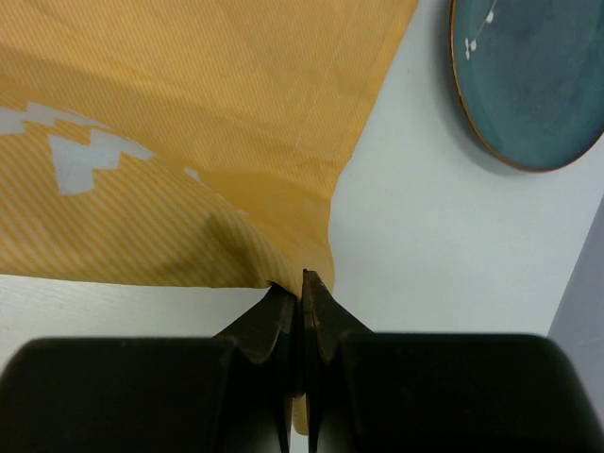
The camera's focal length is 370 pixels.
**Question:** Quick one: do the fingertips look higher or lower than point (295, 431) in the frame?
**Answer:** In the frame, the fingertips appear higher than point (295, 431).

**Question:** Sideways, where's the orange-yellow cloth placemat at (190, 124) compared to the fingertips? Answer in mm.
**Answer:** Roughly 58 millimeters to the left.

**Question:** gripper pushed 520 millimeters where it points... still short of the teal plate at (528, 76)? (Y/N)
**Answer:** N

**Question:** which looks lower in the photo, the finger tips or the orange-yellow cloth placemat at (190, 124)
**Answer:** In the photo, the finger tips appear lower than the orange-yellow cloth placemat at (190, 124).

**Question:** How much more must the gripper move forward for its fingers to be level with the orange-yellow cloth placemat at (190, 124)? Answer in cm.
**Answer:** About 8.6 centimeters along the axis.

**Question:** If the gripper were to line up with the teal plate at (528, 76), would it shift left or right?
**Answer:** right

